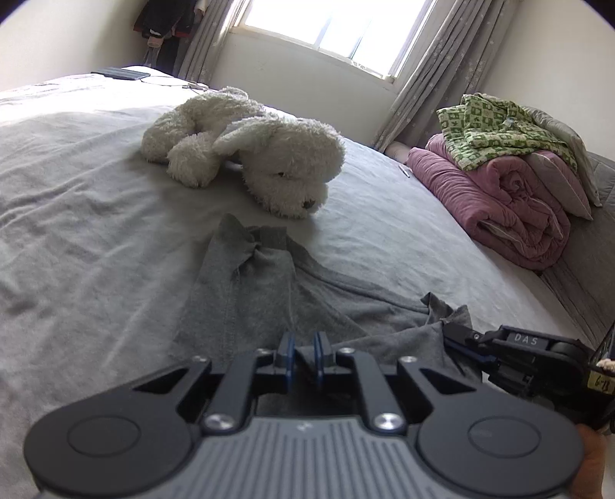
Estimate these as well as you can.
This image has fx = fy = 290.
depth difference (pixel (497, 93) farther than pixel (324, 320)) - 130 cm
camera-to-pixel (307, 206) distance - 35 cm
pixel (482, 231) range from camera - 71 cm
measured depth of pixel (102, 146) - 29 cm
